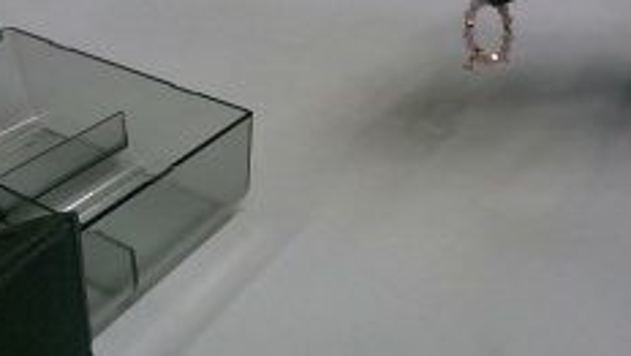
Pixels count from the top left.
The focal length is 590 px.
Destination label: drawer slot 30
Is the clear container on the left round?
No, the clear container has straight sides and square corners.
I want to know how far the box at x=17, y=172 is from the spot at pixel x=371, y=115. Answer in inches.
Just about 6.6 inches.
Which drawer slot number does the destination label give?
Slot 30
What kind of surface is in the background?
It is a plain, pale grey or white surface.
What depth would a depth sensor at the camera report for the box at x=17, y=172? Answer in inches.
Around 9.0 inches.
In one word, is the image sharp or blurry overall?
Blurry
